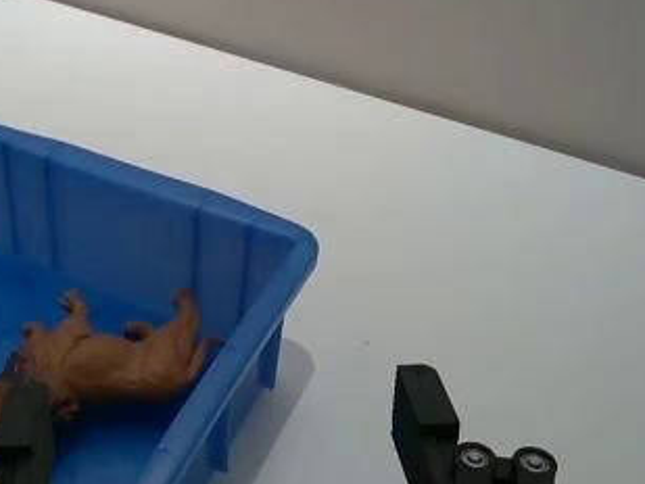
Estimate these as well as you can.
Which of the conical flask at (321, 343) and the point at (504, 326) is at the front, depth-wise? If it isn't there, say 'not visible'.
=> not visible
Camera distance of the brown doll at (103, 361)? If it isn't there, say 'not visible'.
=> 30.9 cm
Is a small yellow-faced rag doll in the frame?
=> No
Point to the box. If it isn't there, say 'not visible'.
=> (138, 190)
